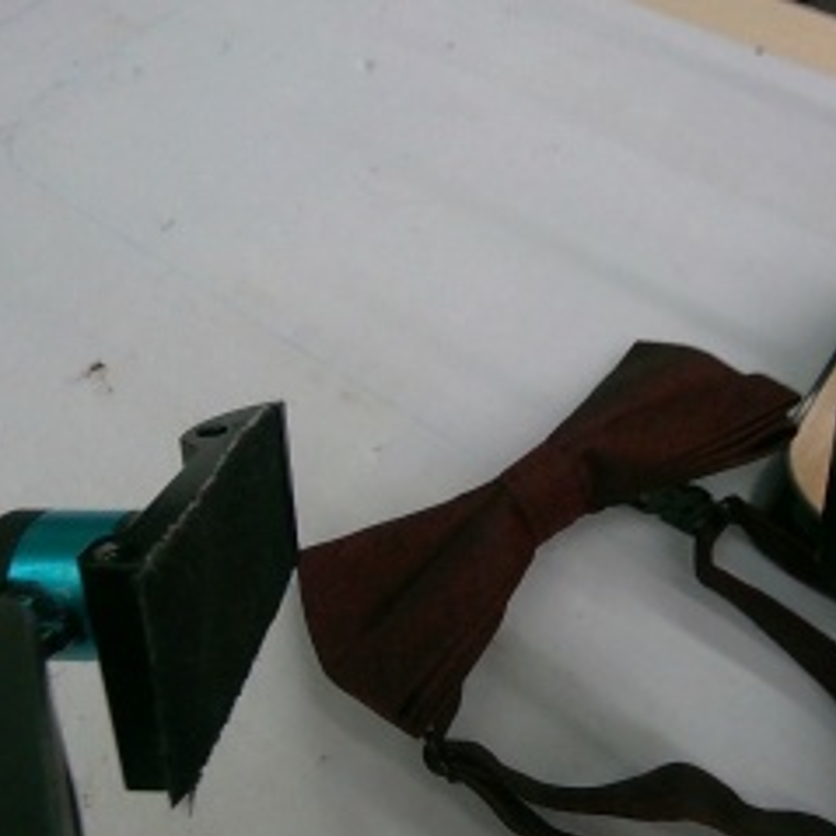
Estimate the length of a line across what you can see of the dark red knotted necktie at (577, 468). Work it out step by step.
True span ≈ 11.7 cm
Opposite edges: (331, 677), (710, 356)
Span in the image = √((710 - 331)² + (677 - 356)²) = 497 px
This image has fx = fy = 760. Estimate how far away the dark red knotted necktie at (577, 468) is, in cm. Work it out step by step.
Depth = focal length × true span / span in the image = 760 × 11.7 / 497 = 17.9 cm
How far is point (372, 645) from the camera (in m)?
0.16
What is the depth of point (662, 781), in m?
0.15
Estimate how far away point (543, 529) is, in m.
0.17
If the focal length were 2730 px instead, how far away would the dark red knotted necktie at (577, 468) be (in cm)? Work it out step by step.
Depth = focal length × true span / span in the image = 2730 × 11.7 / 497 = 64.3 cm
